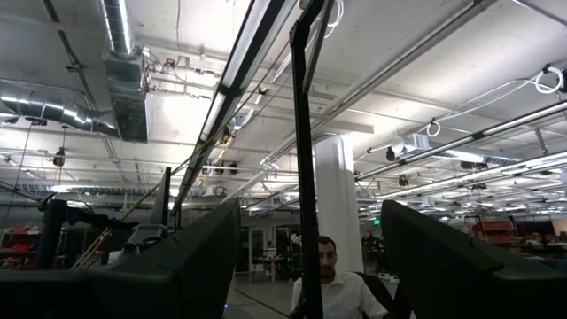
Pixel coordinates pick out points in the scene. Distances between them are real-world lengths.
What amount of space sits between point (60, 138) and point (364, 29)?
4.578m

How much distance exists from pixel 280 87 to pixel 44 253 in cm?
303.8

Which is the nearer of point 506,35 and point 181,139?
point 506,35

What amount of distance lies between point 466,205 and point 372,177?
2.022 m

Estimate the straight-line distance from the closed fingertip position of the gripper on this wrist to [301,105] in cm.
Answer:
78.8

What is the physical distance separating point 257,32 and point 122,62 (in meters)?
1.588

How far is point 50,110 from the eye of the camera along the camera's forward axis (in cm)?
317.5

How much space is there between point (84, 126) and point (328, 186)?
3399 millimetres

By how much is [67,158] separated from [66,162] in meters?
0.145

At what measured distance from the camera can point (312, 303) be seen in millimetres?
708

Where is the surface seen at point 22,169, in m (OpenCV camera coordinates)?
(-4.472, 0.122, 4.822)

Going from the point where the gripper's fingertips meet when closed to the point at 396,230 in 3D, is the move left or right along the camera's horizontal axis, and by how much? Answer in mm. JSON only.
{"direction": "right", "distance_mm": 26}

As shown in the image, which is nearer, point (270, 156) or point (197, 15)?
point (197, 15)

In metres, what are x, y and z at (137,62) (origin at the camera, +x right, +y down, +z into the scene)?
(-1.337, -0.901, 2.569)

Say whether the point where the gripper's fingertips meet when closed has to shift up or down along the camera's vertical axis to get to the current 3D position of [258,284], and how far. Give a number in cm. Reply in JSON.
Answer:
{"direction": "down", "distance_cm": 221.1}

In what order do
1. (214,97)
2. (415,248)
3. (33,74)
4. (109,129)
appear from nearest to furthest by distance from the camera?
(415,248), (214,97), (33,74), (109,129)

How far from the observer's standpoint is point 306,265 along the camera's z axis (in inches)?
28.90

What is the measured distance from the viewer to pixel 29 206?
5.026 meters

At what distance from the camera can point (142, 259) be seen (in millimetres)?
62

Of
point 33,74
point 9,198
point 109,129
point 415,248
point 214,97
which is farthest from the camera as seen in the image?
point 9,198

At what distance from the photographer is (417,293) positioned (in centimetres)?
8.2

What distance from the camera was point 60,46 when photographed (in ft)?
8.903

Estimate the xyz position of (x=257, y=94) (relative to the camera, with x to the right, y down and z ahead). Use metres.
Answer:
(-0.372, -0.883, 3.728)

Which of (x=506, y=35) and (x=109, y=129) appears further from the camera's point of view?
(x=109, y=129)

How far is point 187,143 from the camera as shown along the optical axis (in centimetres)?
465.0

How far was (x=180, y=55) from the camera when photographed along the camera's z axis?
299.3 cm

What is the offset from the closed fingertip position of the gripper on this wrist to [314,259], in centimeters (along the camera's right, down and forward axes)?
(6.2, 22.9, 62.8)
